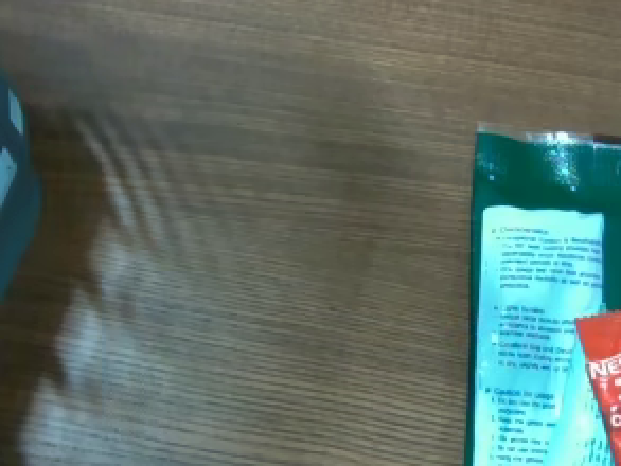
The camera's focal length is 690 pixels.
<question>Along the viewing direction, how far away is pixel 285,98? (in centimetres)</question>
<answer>32.7</answer>
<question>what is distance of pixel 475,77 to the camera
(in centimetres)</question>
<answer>32.7</answer>
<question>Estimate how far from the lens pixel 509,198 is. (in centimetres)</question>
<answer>29.2</answer>
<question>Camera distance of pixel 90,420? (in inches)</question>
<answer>10.9</answer>
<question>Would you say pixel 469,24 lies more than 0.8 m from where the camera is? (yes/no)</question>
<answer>No</answer>
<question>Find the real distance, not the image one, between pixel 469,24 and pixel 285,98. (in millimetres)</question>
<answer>99</answer>
